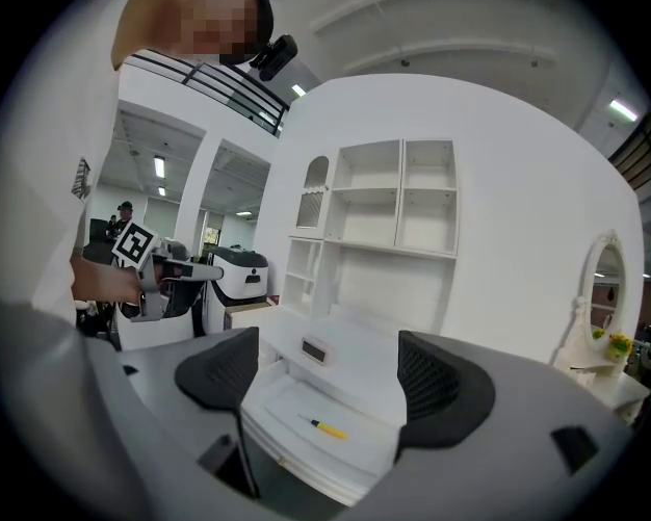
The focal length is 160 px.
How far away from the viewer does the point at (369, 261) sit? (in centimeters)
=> About 105.2 centimeters from the camera.
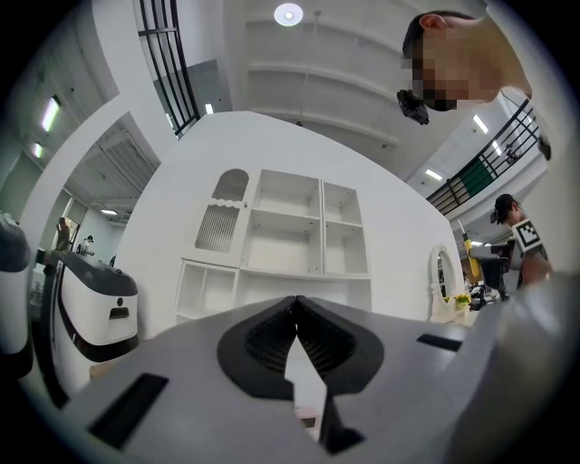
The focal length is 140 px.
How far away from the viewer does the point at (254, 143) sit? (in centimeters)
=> About 137.9 centimeters from the camera.
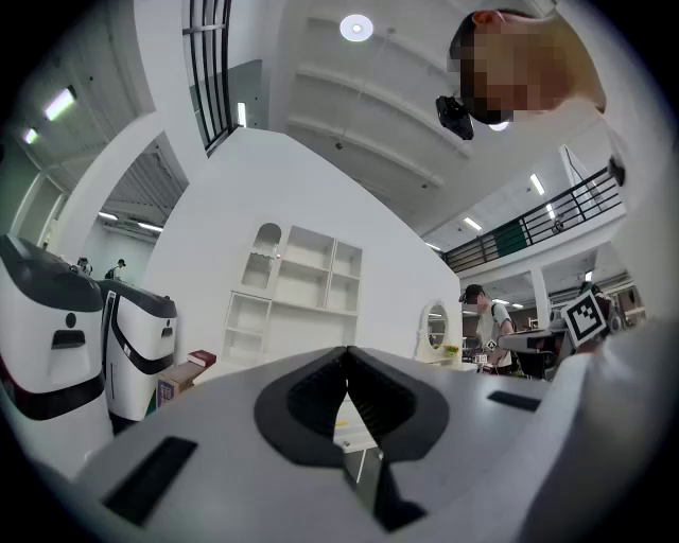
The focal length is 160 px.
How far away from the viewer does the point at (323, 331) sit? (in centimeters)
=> About 141.8 centimeters from the camera.
